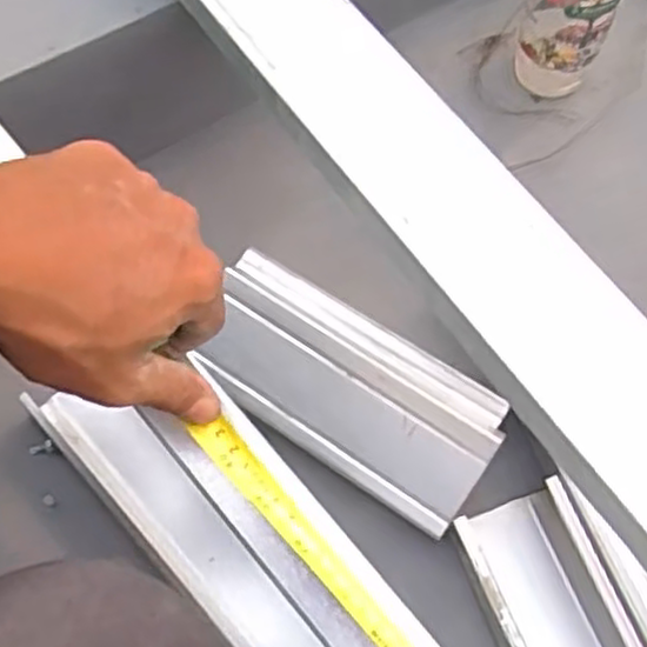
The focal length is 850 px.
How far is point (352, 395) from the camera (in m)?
0.55
